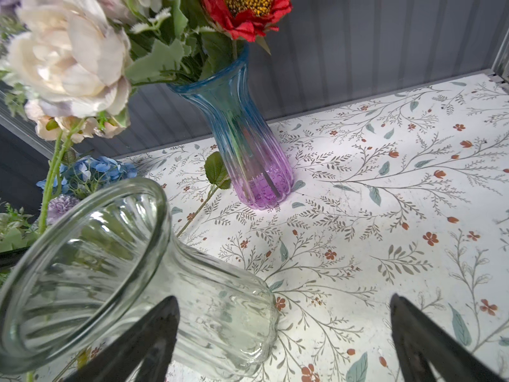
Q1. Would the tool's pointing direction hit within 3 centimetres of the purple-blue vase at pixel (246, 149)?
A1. no

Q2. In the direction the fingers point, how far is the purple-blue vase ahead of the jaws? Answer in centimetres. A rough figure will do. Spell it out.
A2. twenty-three centimetres

